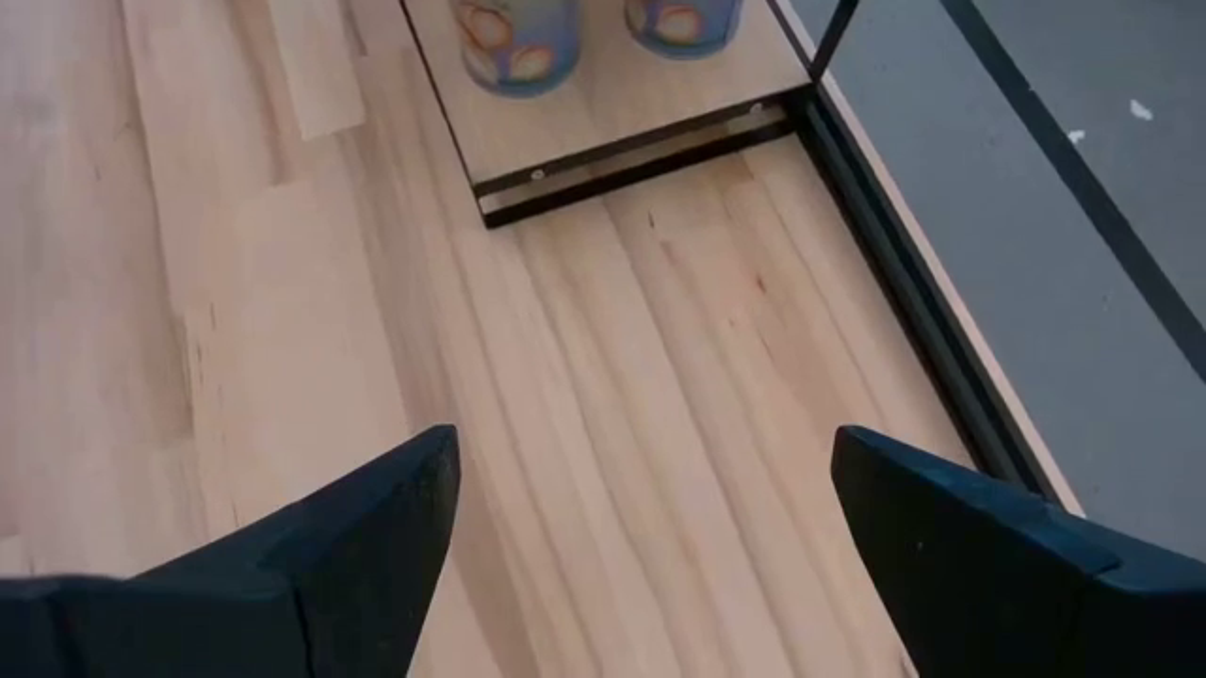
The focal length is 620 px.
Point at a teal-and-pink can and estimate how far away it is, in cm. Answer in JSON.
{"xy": [521, 36], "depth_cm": 29.8}
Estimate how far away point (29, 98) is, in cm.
39.3
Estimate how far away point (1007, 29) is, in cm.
145.7
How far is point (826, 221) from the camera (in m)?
0.368
